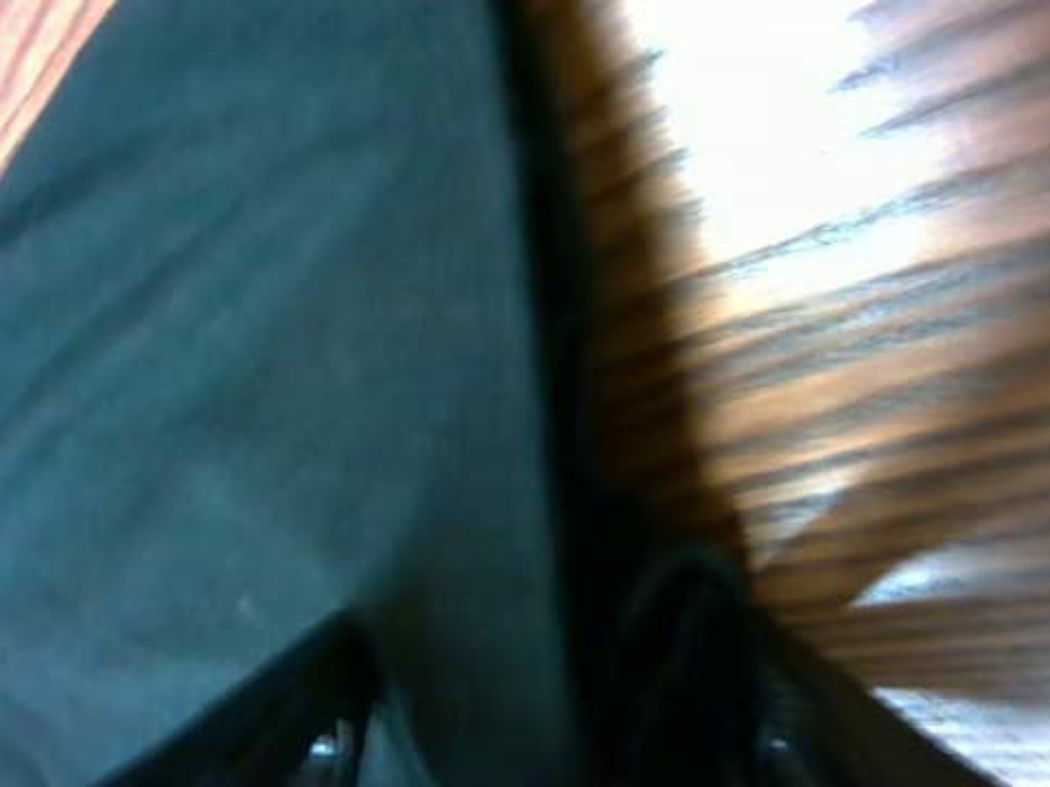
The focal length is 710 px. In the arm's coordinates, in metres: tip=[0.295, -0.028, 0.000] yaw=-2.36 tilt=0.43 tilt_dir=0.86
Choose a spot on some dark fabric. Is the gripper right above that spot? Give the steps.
Dark fabric: pixel (204, 438)
Going straight down, the gripper lands at: (550, 651)
Offset right in the image ~ -0.064 m
Offset up in the image ~ 0.015 m
Image right, in the arm's axes = (cos(yaw), sin(yaw)) = (cos(-2.36), sin(-2.36)) = (-0.710, -0.704)
Image up, in the arm's axes = (-sin(yaw), cos(yaw)) = (0.704, -0.710)
Move = offset right * image right + offset up * image up = -0.064 * (-0.710, -0.704) + 0.015 * (0.704, -0.710) = (0.056, 0.034) m
New position = tip + move = (0.295, -0.028) + (0.056, 0.034) = (0.351, 0.006) m
Length of the move = sqrt(0.056**2 + 0.034**2) = 0.066 m
Lined up (within 0.02 m)? 0.066 >= 0.02, so no
